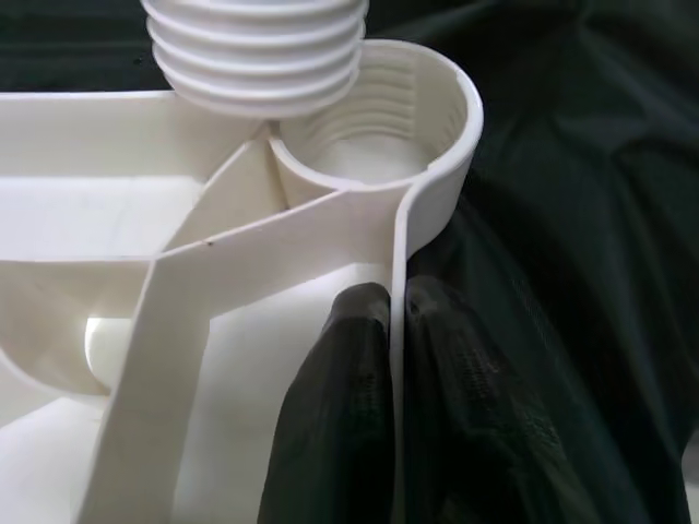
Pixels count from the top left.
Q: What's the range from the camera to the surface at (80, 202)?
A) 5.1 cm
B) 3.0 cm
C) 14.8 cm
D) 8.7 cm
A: C)
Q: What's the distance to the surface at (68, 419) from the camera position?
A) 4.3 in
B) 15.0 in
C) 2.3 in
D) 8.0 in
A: A)
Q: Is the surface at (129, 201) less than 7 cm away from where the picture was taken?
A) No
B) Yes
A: A)
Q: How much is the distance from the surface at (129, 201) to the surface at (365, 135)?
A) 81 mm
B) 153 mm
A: A)
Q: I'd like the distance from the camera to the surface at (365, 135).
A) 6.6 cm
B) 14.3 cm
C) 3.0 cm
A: B)
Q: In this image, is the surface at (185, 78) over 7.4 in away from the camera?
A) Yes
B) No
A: B)
